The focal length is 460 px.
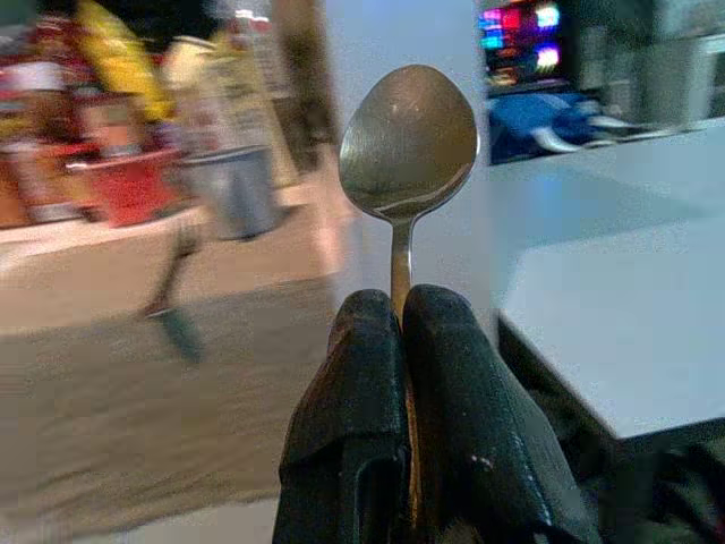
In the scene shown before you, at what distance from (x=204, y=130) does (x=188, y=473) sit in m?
0.435

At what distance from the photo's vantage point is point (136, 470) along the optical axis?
412 mm

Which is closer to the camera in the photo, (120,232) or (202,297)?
(202,297)

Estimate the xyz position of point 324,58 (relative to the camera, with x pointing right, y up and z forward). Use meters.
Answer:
(-0.023, 0.128, 0.277)

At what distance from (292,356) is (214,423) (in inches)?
3.90

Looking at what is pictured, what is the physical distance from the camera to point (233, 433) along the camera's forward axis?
39.9 cm

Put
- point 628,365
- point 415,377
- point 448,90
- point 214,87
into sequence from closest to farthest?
point 415,377 → point 448,90 → point 628,365 → point 214,87

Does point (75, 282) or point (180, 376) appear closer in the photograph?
point (180, 376)

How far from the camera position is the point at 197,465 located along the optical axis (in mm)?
415

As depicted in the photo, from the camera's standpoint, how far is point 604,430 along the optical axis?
0.289 m

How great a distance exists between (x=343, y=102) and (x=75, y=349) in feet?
0.896

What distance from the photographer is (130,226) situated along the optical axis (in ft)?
1.981

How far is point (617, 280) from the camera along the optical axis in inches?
17.79

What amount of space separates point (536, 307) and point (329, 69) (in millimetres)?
280

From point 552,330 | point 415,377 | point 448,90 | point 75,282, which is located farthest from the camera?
point 75,282

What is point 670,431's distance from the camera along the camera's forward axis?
0.922 feet

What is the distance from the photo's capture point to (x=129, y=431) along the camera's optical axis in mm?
389

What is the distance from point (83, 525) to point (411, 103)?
0.520 metres

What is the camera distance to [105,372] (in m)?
0.358

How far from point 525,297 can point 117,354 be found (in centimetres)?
36.0

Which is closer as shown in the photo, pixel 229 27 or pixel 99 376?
pixel 99 376

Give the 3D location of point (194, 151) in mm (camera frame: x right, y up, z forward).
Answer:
(-253, 178, 688)

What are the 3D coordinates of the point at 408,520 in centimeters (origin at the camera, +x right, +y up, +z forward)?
(0.6, -3.5, 6.3)
